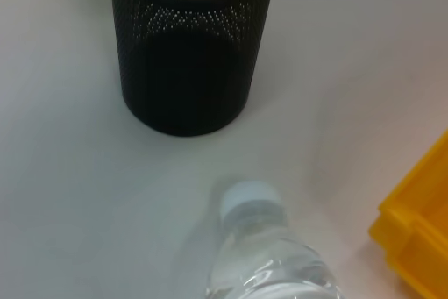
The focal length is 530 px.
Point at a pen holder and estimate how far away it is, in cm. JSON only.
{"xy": [190, 55], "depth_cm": 25.5}
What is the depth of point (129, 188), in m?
0.29
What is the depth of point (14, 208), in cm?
28.6
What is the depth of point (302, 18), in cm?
35.5
